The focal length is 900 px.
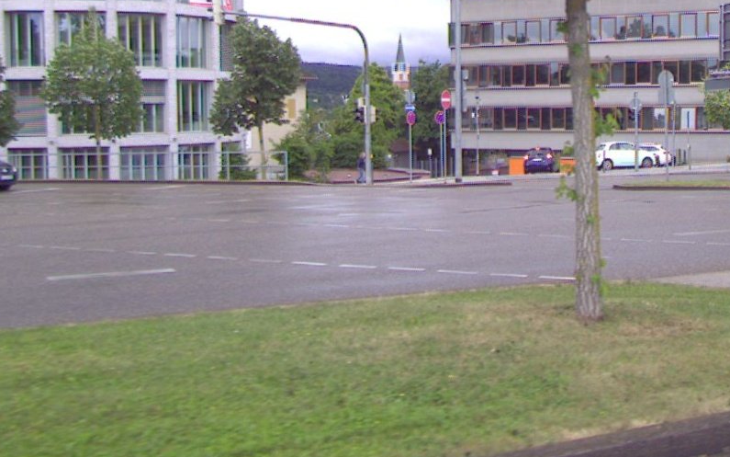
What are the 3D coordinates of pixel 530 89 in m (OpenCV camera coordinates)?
(12.78, -10.25, 68.16)

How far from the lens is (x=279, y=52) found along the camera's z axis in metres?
33.7

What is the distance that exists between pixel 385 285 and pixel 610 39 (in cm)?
6022

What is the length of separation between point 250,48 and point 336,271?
2372 cm

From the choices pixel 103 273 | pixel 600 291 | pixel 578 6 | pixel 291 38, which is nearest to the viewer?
pixel 578 6

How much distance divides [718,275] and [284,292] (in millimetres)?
4532

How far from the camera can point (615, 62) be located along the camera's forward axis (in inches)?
2562

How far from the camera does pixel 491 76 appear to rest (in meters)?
69.4

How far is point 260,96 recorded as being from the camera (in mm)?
33253

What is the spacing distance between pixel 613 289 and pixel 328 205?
12089mm

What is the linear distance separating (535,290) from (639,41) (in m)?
59.9

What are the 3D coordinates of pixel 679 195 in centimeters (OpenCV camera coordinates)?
(746, -74, 2080)

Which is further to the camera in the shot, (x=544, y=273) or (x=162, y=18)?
(x=162, y=18)

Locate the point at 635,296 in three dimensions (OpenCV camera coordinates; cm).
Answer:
(222, 53, 726)

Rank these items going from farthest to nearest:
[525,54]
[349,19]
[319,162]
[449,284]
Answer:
1. [525,54]
2. [319,162]
3. [349,19]
4. [449,284]

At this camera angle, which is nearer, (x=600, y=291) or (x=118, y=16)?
(x=600, y=291)

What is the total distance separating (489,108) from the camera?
2753 inches

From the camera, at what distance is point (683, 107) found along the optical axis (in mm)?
57750

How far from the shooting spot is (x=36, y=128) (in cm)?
5205

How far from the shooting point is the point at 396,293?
27.2 ft

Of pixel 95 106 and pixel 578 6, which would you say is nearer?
pixel 578 6

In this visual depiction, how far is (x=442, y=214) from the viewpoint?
1710 cm

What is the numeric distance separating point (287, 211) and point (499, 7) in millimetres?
53920
